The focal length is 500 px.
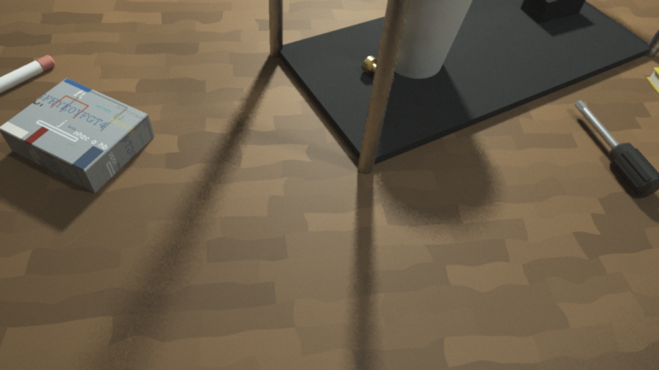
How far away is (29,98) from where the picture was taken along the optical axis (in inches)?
16.59

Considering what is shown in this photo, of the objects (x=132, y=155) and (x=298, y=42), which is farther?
(x=298, y=42)

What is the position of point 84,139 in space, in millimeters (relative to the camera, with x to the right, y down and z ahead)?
(-177, -33, 364)

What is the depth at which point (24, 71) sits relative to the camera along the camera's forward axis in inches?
16.80

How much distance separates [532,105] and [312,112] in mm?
202

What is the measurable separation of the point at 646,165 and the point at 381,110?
0.223 meters

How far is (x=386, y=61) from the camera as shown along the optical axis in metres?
0.310

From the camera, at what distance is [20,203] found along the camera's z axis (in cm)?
35.6

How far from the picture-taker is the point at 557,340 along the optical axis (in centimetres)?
32.2

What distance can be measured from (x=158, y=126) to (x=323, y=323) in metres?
0.214

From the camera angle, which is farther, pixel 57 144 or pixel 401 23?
pixel 57 144

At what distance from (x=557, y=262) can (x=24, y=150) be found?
1.299 ft

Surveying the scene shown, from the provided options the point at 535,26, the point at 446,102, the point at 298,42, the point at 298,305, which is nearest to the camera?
the point at 298,305

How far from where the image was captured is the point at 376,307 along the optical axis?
327 mm

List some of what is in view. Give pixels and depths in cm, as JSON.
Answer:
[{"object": "box", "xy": [79, 133], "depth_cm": 36.7}, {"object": "screwdriver", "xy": [625, 158], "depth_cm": 40.3}]

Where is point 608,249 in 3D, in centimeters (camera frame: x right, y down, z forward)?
(20.5, 4.7, 36.9)

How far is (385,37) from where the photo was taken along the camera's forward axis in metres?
0.299

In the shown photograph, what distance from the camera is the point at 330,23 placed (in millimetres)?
519
